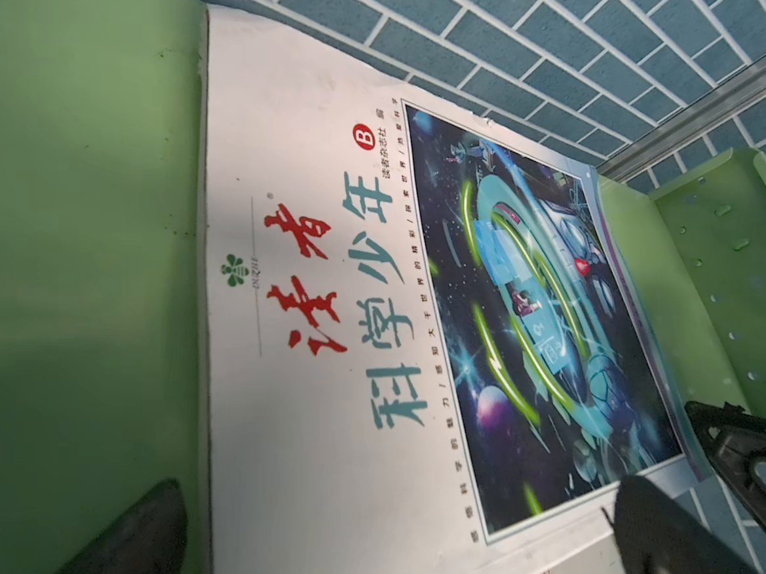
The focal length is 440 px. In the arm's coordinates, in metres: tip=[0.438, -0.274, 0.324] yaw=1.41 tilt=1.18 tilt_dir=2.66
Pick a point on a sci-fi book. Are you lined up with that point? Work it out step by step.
Sci-fi book: pixel (434, 404)
Spot straight below the gripper: (330, 511)
Offset right in the image ≈ 0.037 m
Offset up in the image ≈ 0.030 m
Image right, in the arm's axes = (cos(yaw), sin(yaw)) = (cos(1.41), sin(1.41)) = (0.160, 0.987)
Image up, in the arm's axes = (-sin(yaw), cos(yaw)) = (-0.987, 0.160)
Move = offset right × image right + offset up × image up = 0.037 × (0.160, 0.987) + 0.030 × (-0.987, 0.160) = (-0.024, 0.041) m
Target = tip + move = (0.438, -0.274) + (-0.024, 0.041) = (0.414, -0.233) m
Distance to move = √((-0.024)² + 0.041²) = 0.048 m
Lined up (within 0.02 m)? 0.048 ≥ 0.02, so no
